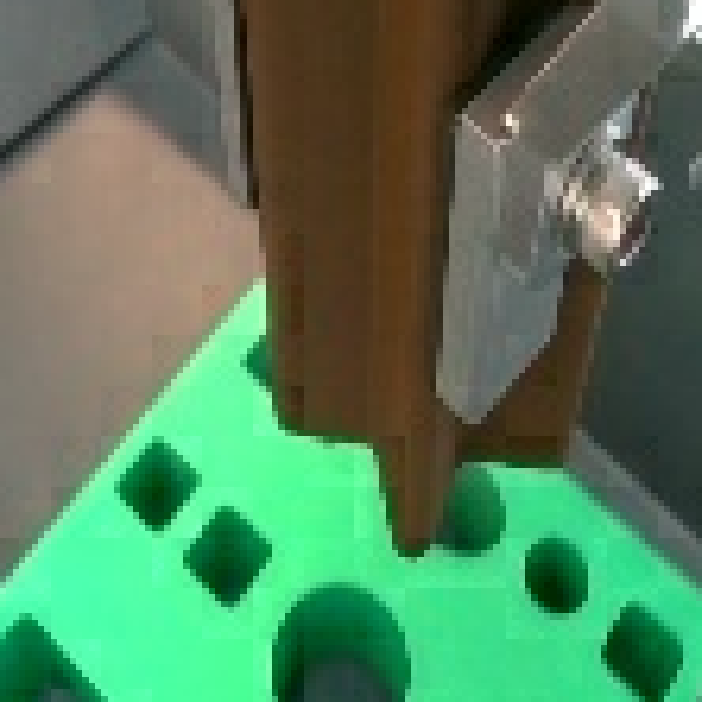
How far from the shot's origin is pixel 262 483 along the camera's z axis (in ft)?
1.32

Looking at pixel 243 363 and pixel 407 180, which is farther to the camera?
pixel 243 363

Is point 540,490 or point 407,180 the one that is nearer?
point 407,180

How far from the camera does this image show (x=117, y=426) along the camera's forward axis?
473 mm

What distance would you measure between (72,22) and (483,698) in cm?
37.9

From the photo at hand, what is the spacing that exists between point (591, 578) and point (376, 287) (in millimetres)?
274

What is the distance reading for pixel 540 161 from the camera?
10.6cm

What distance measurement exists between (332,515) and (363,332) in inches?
9.95

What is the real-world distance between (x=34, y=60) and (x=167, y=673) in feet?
1.01

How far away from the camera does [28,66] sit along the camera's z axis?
558mm

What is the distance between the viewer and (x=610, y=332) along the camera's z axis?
451 mm

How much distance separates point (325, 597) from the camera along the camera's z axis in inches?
15.32

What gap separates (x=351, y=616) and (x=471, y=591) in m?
0.05

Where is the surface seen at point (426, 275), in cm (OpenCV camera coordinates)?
(1.0, -0.7, 12.9)

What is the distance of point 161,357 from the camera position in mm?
492

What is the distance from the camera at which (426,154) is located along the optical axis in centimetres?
11.9

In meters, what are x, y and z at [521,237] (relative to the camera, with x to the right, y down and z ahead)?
(0.019, -0.009, 0.112)

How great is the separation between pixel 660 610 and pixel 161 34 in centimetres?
38.1

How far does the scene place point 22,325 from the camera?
0.50 meters

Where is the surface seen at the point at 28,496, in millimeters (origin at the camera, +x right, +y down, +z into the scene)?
(-150, 51, 453)
